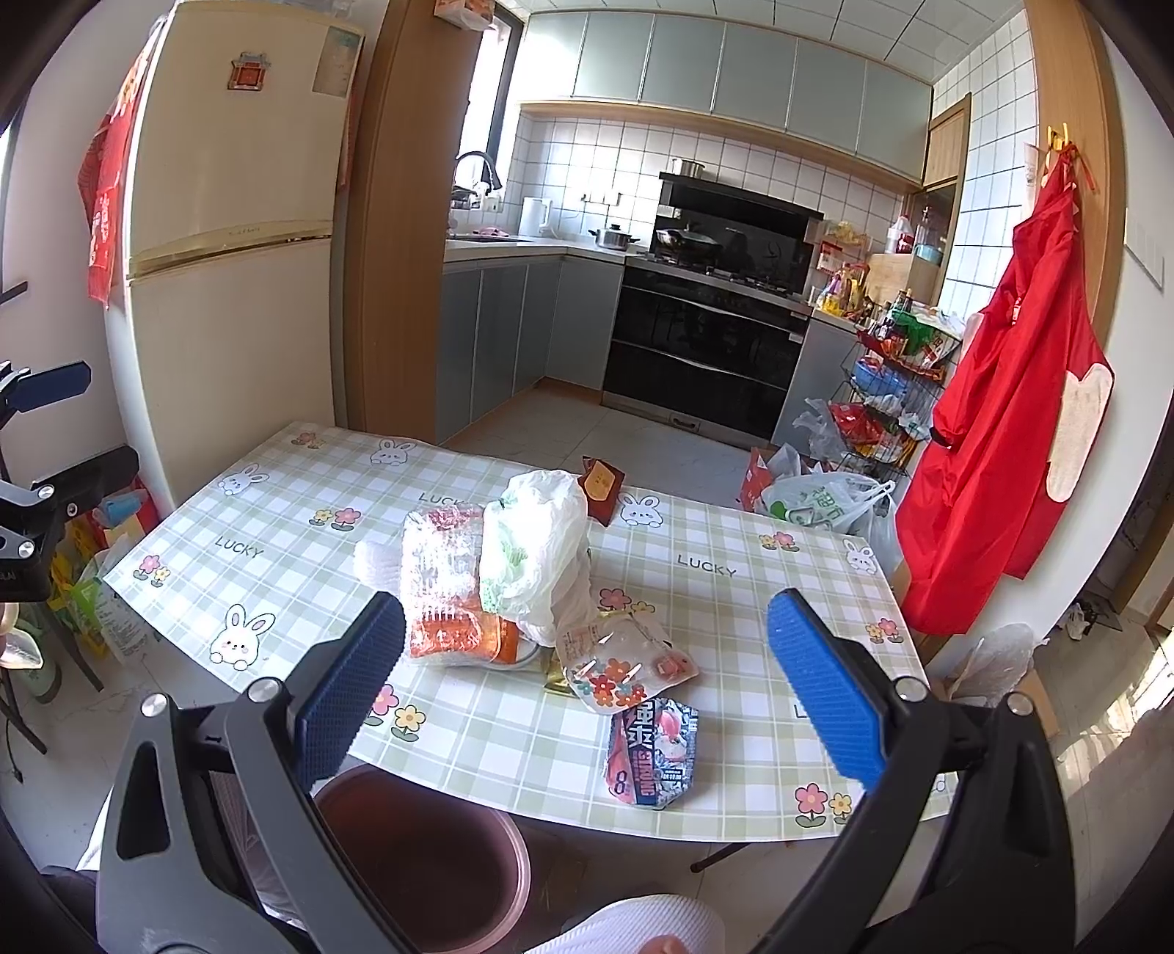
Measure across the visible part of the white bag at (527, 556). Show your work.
Physical size: about 8.4 cm
Opposite edges: (481, 554), (576, 559)
Size in the image = sqrt((576 - 481)^2 + (559 - 554)^2) = 95 px
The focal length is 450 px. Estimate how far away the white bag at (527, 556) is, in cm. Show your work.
Depth = focal length * physical size / size in the image = 450 * 8.4 / 95 = 39.8 cm
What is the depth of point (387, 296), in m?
0.95
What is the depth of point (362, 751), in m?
0.33
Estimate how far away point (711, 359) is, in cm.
209.7
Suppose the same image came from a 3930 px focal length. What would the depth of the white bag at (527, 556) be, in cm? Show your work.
Depth = focal length * physical size / size in the image = 3930 * 8.4 / 95 = 347.5 cm
